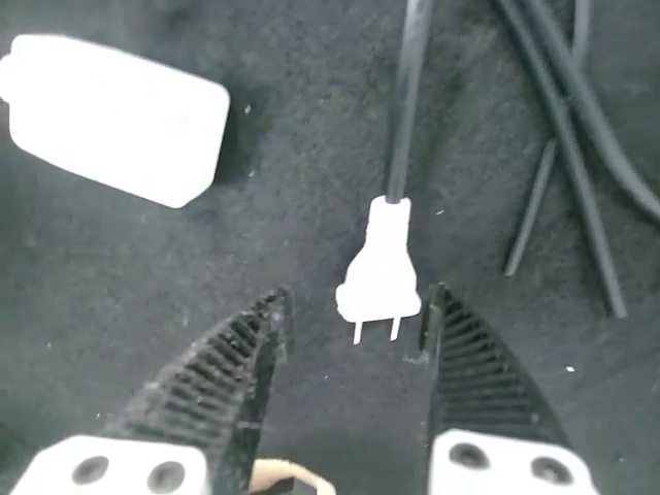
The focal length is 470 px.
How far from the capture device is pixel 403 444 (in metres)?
0.180

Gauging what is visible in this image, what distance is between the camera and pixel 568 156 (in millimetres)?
131

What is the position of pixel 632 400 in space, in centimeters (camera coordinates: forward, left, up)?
(17.0, -11.2, -5.8)

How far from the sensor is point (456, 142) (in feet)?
0.431

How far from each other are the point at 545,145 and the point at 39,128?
13.2cm

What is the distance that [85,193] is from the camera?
139 mm

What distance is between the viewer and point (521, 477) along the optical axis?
71 mm

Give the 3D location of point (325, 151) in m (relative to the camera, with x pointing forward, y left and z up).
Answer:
(0.133, 0.000, 0.026)

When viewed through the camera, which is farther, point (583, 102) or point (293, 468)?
point (293, 468)

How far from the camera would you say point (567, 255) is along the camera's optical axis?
5.73 inches

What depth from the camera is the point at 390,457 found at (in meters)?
0.183

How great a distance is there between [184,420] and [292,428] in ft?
0.329

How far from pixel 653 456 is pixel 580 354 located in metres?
0.065

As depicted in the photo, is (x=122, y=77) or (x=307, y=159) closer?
(x=122, y=77)

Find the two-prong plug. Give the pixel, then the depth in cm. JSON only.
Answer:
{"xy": [381, 270], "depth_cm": 13.8}

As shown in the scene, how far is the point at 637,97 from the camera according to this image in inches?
4.95

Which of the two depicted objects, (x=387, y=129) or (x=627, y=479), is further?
(x=627, y=479)

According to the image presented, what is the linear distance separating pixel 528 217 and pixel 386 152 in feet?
0.154
